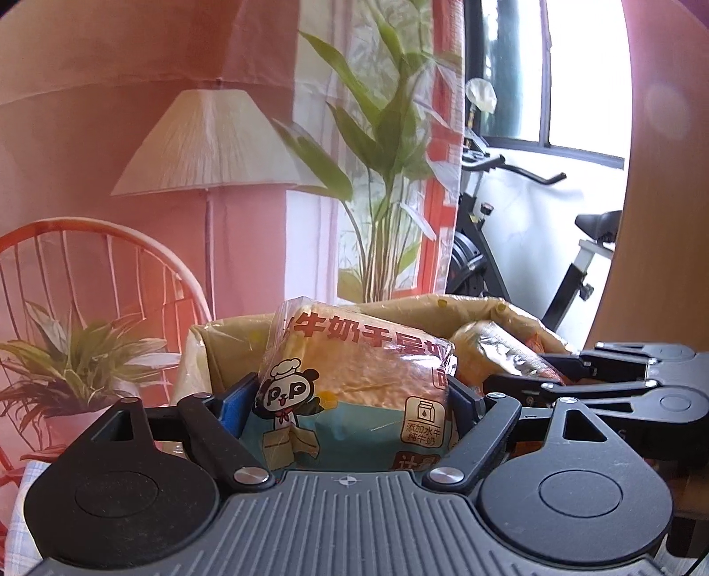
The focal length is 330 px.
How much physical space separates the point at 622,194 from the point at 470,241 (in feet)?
2.150

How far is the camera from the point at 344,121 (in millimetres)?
419

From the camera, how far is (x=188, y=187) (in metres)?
0.328

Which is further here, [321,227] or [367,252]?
[367,252]

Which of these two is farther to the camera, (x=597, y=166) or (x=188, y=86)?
(x=597, y=166)

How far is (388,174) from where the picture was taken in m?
0.497

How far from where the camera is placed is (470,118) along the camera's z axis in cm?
147.8

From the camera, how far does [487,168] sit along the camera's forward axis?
2.876ft

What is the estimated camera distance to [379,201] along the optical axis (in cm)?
50.6

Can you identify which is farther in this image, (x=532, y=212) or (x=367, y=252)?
(x=532, y=212)

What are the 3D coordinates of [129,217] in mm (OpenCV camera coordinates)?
(-237, -89, 296)

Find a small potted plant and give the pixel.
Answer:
(75, 368)

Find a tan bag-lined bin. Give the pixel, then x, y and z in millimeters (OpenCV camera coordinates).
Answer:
(399, 306), at (47, 7, 294)

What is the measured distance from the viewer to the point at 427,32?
434mm

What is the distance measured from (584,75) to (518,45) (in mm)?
467

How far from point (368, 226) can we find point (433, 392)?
0.418 metres

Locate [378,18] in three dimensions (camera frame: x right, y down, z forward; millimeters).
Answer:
(48, -435, 374)

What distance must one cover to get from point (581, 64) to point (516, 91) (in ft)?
1.410

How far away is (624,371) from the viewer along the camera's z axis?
0.177 meters
